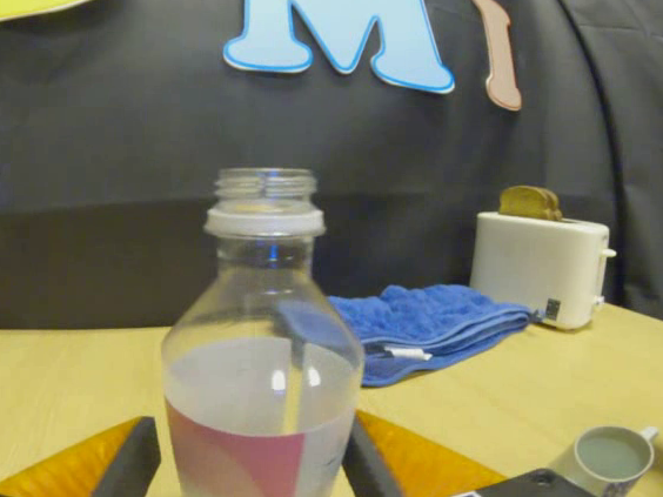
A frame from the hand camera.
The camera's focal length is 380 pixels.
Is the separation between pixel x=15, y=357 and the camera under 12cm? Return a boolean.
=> False
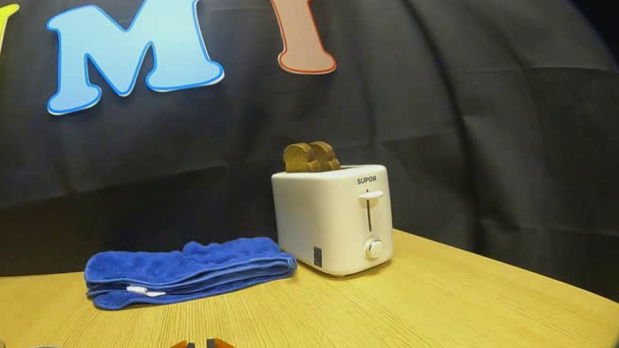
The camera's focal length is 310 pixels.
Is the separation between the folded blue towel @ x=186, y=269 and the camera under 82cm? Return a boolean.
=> True
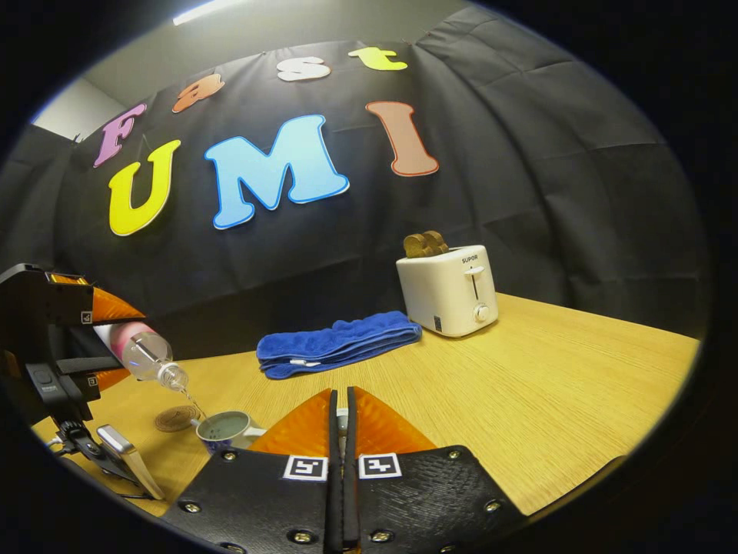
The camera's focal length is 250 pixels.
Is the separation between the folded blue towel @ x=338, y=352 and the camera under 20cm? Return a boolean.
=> False
